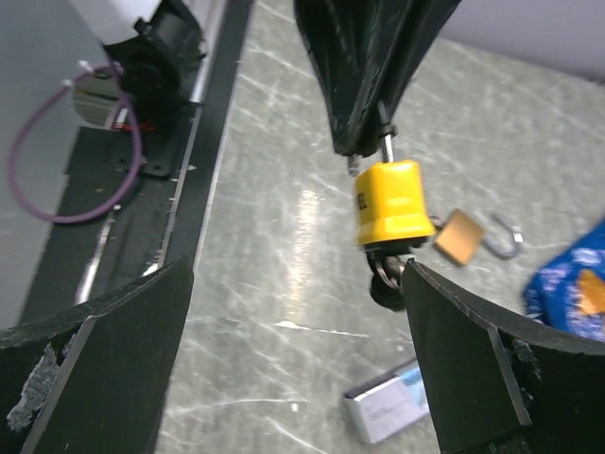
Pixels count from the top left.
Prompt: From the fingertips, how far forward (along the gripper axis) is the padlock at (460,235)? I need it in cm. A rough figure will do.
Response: Approximately 23 centimeters

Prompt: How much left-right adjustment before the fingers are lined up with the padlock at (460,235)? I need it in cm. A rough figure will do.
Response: Right 21 centimeters

